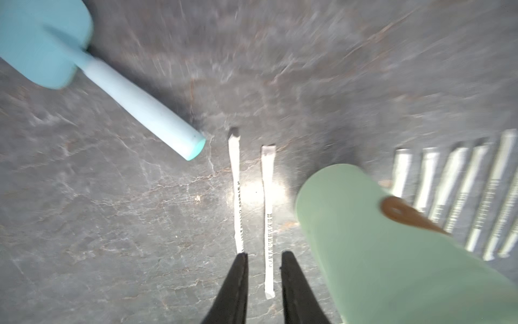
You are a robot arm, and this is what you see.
Width across the light-blue tool handle at pixel [160, 120], please. Report lengths in cm.
2.1
camera to the light-blue tool handle at pixel [160, 120] distance pls
Report lengths in cm.
15.1
Give the depth of the teal trowel at pixel [45, 28] relative to the camera. Report lengths in cm.
13.4
